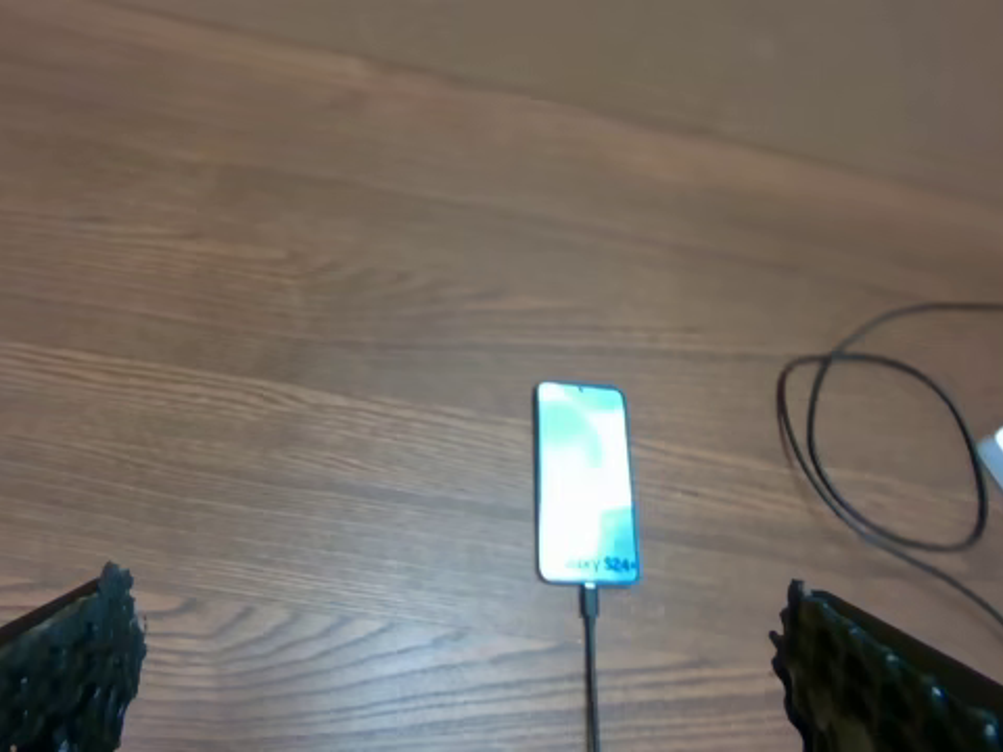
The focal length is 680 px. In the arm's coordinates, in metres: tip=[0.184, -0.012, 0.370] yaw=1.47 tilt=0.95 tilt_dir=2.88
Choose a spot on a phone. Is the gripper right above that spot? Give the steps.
Phone: at (581, 448)
Going straight down, the gripper lands at: (329, 700)
Error right in the image ≈ 0.176 m
Error up in the image ≈ 0.183 m
Image right, in the arm's axes = (cos(yaw), sin(yaw)) = (cos(1.47), sin(1.47)) = (0.101, 0.995)
Image up, in the arm's axes = (-sin(yaw), cos(yaw)) = (-0.995, 0.101)
Move = error right × image right + error up × image up = 0.176 × (0.101, 0.995) + 0.183 × (-0.995, 0.101) = (-0.164, 0.194) m
New position = tip + move = (0.184, -0.012) + (-0.164, 0.194) = (0.020, 0.182) m
Length of the move = √((-0.164)² + 0.194²) = 0.254 m
Lined up (within 0.02 m)? 0.254 ≥ 0.02, so no
